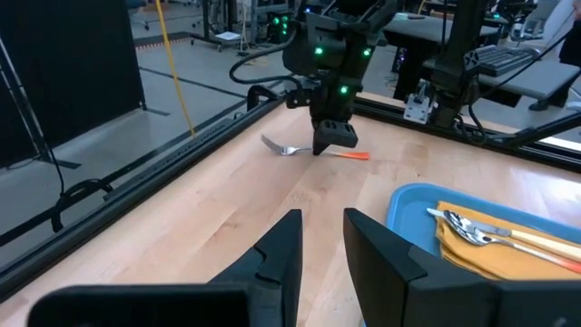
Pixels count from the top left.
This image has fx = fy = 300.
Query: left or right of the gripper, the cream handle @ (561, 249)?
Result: Right.
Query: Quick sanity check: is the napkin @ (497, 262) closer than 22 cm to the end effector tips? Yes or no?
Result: No.
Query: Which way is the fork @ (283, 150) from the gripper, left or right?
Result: Left.
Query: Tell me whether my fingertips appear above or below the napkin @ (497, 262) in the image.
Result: Above.
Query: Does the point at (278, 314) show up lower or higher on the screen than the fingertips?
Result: Lower.
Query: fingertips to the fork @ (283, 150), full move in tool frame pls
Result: 0.029 m left, 0.100 m down, 0.418 m forward.
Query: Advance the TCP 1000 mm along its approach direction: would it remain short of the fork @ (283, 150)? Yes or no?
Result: No.
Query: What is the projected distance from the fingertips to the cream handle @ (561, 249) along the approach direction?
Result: 0.219 m.
